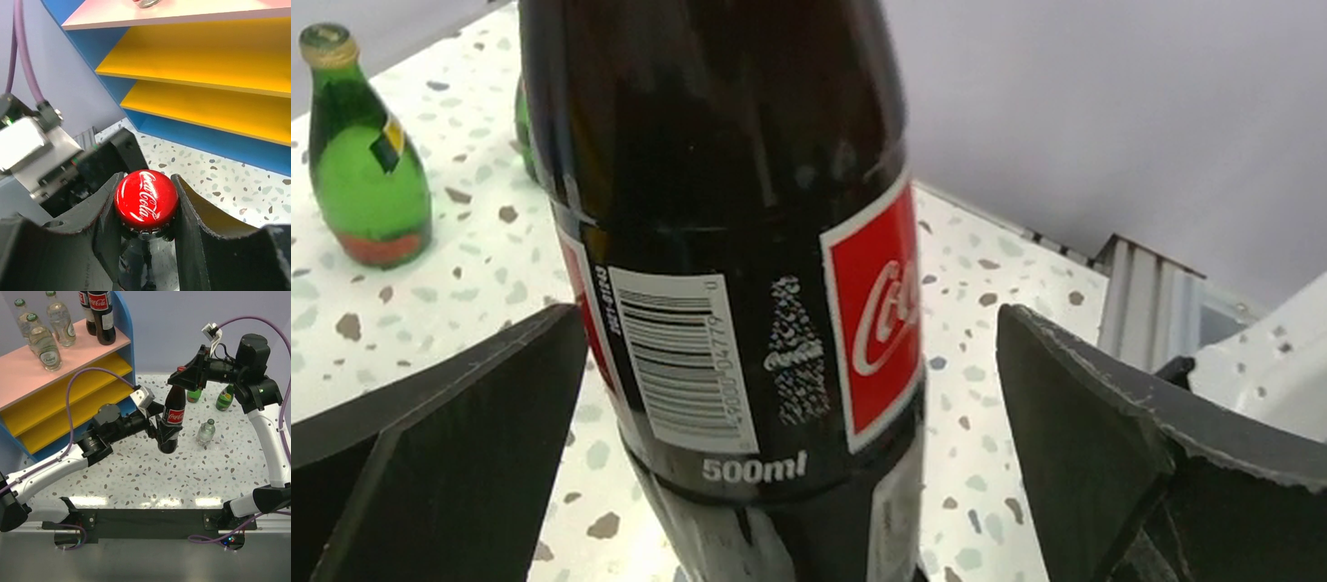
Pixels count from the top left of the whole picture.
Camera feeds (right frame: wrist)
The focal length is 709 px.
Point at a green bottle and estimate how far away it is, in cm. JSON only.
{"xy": [364, 154], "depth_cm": 45.3}
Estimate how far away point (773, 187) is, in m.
0.096
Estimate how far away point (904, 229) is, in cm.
11.6
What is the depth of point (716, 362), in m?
0.106
